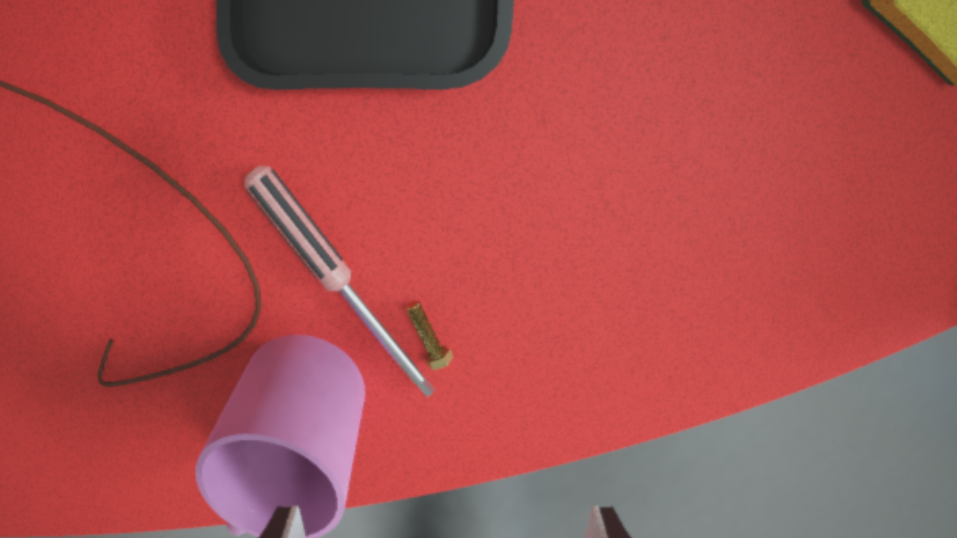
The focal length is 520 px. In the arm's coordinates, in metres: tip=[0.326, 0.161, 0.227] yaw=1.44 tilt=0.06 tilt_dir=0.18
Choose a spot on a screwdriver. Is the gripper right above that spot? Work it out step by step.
Screwdriver: pixel (321, 258)
Spot straight below the gripper: (439, 281)
Gap right in the picture: about -0.053 m
Gap up in the picture: about 0.018 m
Picture right, in the arm's axes = (cos(yaw), sin(yaw)) = (cos(1.44), sin(1.44)) = (0.130, 0.991)
Picture up, in the arm's axes = (-sin(yaw), cos(yaw)) = (-0.991, 0.130)
Move = gap right * picture right + gap up * picture up = -0.053 * (0.130, 0.991) + 0.018 * (-0.991, 0.130) = (-0.025, -0.050) m
Target = tip + move = (0.326, 0.161) + (-0.025, -0.050) = (0.301, 0.111) m
Length of the move = sqrt((-0.025)^2 + (-0.050)^2) = 0.056 m
Lined up (within 0.02 m)? 0.056 >= 0.02, so no
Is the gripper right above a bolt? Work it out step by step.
Bolt: pixel (429, 338)
Spot straight below the gripper: (439, 281)
Gap right in the picture: about -0.005 m
Gap up in the picture: about -0.026 m
Picture right, in the arm's axes = (cos(yaw), sin(yaw)) = (cos(1.44), sin(1.44)) = (0.130, 0.991)
Picture up, in the arm's axes = (-sin(yaw), cos(yaw)) = (-0.991, 0.130)
Move = gap right * picture right + gap up * picture up = -0.005 * (0.130, 0.991) + (-0.026) * (-0.991, 0.130) = (0.025, -0.008) m
Target = tip + move = (0.326, 0.161) + (0.025, -0.008) = (0.351, 0.153) m
Length of the move = sqrt(0.025^2 + (-0.008)^2) = 0.026 m
Lined up (within 0.02 m)? 0.026 >= 0.02, so no
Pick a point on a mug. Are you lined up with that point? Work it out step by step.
Mug: pixel (297, 414)
Spot straight below the gripper: (439, 281)
Gap right in the picture: about -0.059 m
Gap up in the picture: about -0.032 m
Picture right, in the arm's axes = (cos(yaw), sin(yaw)) = (cos(1.44), sin(1.44)) = (0.130, 0.991)
Picture up, in the arm's axes = (-sin(yaw), cos(yaw)) = (-0.991, 0.130)
Move = gap right * picture right + gap up * picture up = -0.059 * (0.130, 0.991) + (-0.032) * (-0.991, 0.130) = (0.024, -0.063) m
Target = tip + move = (0.326, 0.161) + (0.024, -0.063) = (0.350, 0.098) m
Length of the move = sqrt(0.024^2 + (-0.063)^2) = 0.067 m
Lined up (within 0.02 m)? 0.067 >= 0.02, so no
